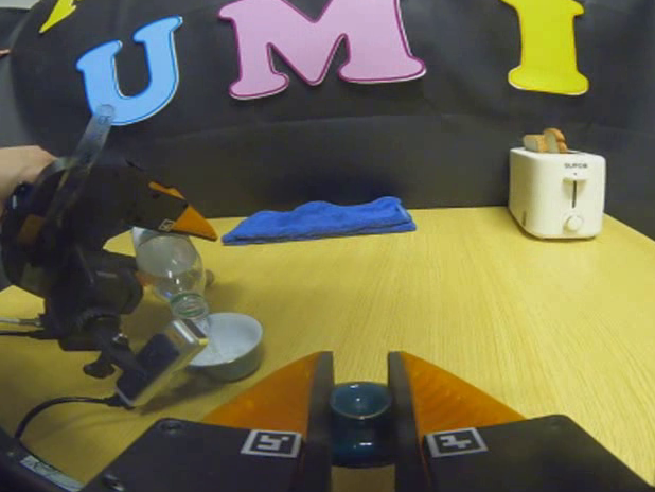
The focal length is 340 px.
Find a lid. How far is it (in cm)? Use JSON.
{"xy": [359, 417], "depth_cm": 9.3}
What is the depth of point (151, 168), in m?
0.707
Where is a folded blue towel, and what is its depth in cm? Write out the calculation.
Location: (319, 220)
Edges: (235, 227), (409, 213)
Apparent size = √((409 - 235)² + (227 - 213)²) = 175 px
Physical size ≈ 36.1 cm
Distance = focal length · physical size / apparent size = 340 · 36.1 / 175 = 70.1 cm
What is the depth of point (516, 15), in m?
0.478
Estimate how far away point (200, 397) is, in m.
0.231
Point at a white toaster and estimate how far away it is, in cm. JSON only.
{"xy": [556, 192], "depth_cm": 44.6}
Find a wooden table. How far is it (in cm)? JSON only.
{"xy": [526, 321], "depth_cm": 30.3}
